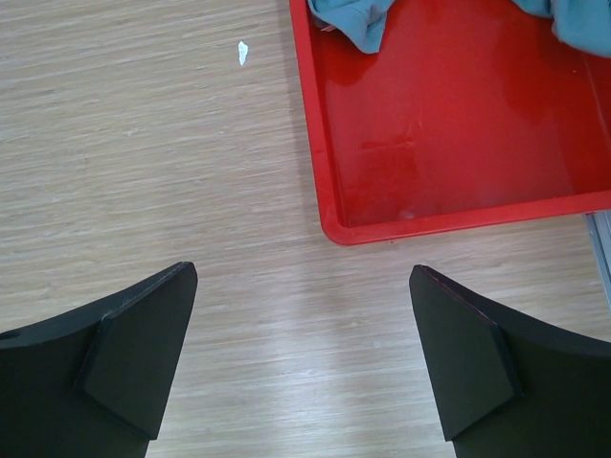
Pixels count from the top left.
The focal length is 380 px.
Query: How far back from the lens is point (439, 206)? Use mm. Reply in plain English.
Result: Roughly 353 millimetres.
Query: Could you work out the distance between point (232, 202) and point (237, 42)? Use mm. Reply in plain English.
Result: Close to 182 millimetres.
Query: What's the distance from my viewpoint to point (71, 268)? Use mm. Reply in plain English.
Result: Roughly 380 millimetres from the viewpoint.
Query: Please estimate how far point (89, 164) lies from point (439, 206). Use mm. Reply in plain English.
Result: Best guess: 364 millimetres.
Query: Guess how far point (232, 202) is from the lens. Use mm. Reply in plain English.
Result: The depth is 376 millimetres.
Query: What distance separates point (237, 42) from the camera? Use mm. Reply in plain English.
Result: Roughly 410 millimetres from the viewpoint.
Query: Figure out the depth difference between point (55, 77) and the closer point (416, 445)
Use mm. Reply in plain English.
Result: Around 108 millimetres deeper.
Query: How far away does point (89, 164) sit from the point where this was shot? Use mm. Reply in plain English.
Result: 400 millimetres, roughly.
